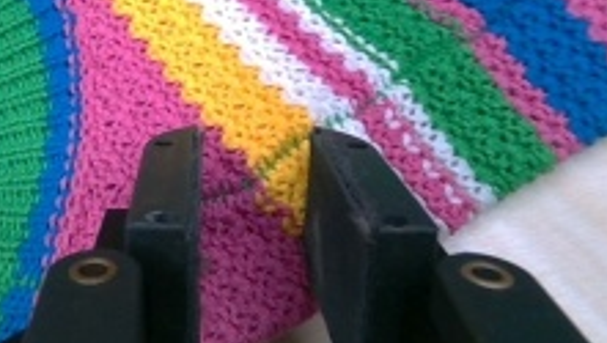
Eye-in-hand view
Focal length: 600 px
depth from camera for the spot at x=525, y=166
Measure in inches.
around 4.1 in
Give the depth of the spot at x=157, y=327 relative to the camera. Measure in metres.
around 0.072 m
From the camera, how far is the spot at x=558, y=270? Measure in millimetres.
around 121 mm
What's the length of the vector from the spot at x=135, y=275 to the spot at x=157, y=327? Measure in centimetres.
around 1.0 cm
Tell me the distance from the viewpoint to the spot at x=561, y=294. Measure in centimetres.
around 12.0 cm
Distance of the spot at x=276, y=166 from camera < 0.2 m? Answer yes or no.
yes
